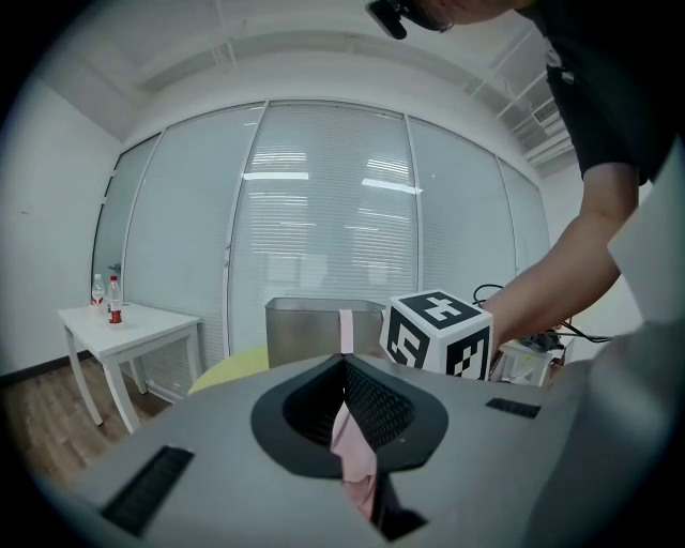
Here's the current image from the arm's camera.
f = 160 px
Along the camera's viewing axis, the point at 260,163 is 32.4 inches out.
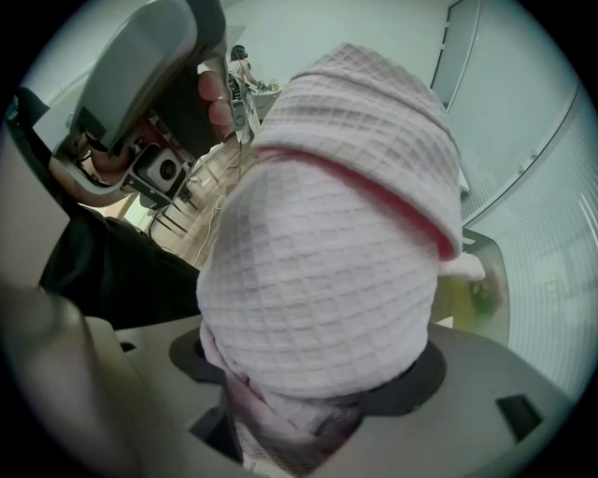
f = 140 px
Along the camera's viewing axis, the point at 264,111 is 87.1 inches out.
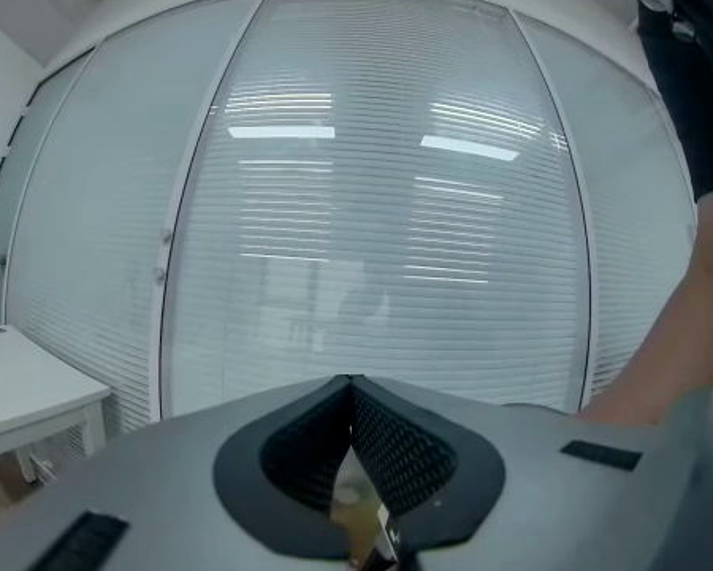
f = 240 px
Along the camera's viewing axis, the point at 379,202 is 20.2 inches out.
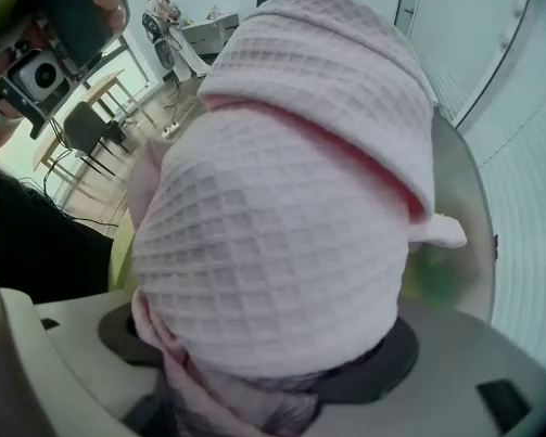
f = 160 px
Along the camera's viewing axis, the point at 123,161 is 53.8 inches out.
